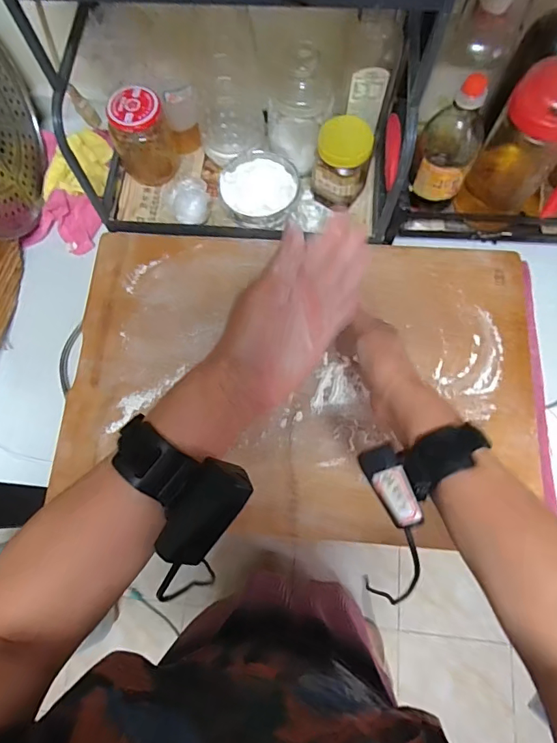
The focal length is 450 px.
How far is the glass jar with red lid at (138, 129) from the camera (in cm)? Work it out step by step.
Edge pixels: (125, 86), (158, 186)
Actual size ≈ 15.1 cm
Size in the image = √((158 − 125)² + (186 − 86)²) = 105 px
Depth = focal length × actual size / size in the image = 450 × 15.1 / 105 = 64.7 cm
